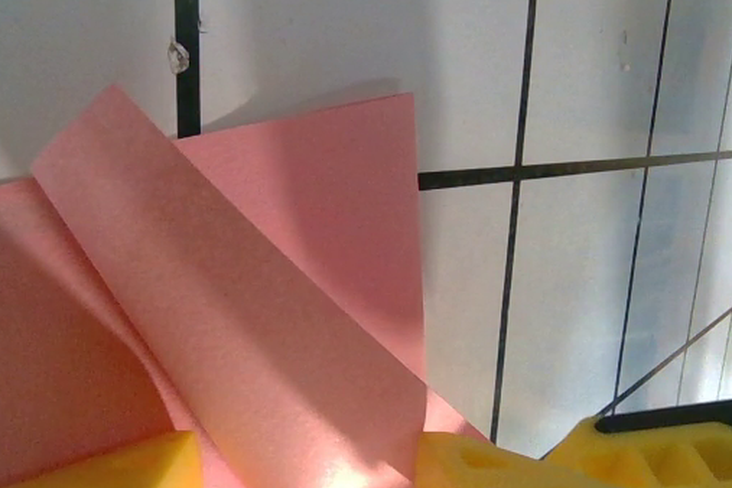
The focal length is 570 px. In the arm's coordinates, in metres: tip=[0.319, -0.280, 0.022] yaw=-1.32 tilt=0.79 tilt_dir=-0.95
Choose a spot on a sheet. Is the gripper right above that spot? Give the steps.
Sheet: at (272, 334)
Going straight down, the gripper lands at: (304, 458)
Gap right in the image ~ -0.006 m
Gap up in the image ~ 0.022 m
Image right, in the arm's axes = (cos(yaw), sin(yaw)) = (cos(-1.32), sin(-1.32)) = (0.248, -0.969)
Image up, in the arm's axes = (-sin(yaw), cos(yaw)) = (0.969, 0.248)
Move = gap right * image right + gap up * image up = -0.006 * (0.248, -0.969) + 0.022 * (0.969, 0.248) = (0.020, 0.011) m
Goal = tip + move = (0.319, -0.280) + (0.020, 0.011) = (0.339, -0.269) m
Distance to move = sqrt(0.020**2 + 0.011**2) = 0.023 m
Lined up (within 0.02 m)? 0.023 >= 0.02, so no
